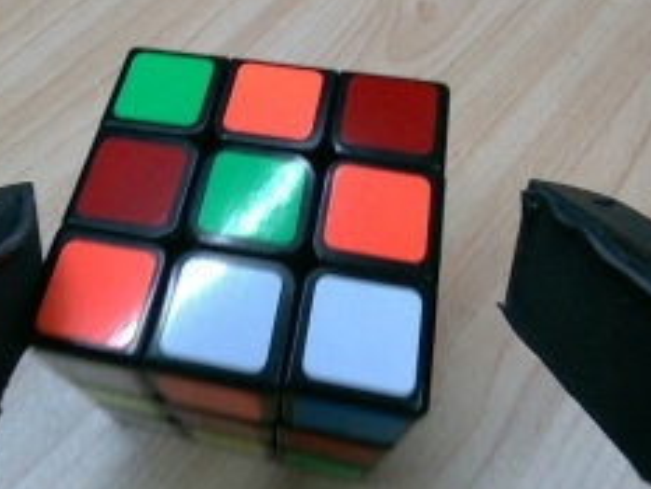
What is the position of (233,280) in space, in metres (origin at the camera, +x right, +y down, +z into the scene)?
(-0.013, 0.005, 0.084)

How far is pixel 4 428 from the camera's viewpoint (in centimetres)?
12.3

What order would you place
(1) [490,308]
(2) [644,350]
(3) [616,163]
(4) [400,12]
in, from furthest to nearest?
(4) [400,12] > (3) [616,163] > (1) [490,308] > (2) [644,350]

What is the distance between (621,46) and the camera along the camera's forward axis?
18.9 centimetres

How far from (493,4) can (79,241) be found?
15.6 centimetres

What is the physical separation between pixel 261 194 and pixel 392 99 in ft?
0.087

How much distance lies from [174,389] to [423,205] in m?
0.045

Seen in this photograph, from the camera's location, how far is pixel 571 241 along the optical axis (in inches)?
3.54

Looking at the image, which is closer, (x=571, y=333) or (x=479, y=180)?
(x=571, y=333)

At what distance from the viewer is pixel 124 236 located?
0.087 m

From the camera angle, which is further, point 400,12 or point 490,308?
point 400,12

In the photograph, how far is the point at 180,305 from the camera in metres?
0.082

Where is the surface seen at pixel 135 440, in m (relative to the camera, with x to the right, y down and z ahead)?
(-0.041, 0.042, 0.126)

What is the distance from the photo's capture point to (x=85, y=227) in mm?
88

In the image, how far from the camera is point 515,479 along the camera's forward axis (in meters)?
0.130

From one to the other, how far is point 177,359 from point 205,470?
2.18 inches

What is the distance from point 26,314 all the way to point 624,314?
0.263ft

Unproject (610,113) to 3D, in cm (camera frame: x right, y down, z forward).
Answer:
(7.6, -3.6, 17.6)

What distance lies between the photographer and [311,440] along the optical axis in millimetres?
95

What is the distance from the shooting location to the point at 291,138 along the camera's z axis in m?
0.094

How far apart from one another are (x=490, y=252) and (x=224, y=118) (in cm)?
8.3

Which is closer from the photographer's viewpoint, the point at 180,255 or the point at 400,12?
the point at 180,255

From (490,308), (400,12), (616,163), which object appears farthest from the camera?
(400,12)
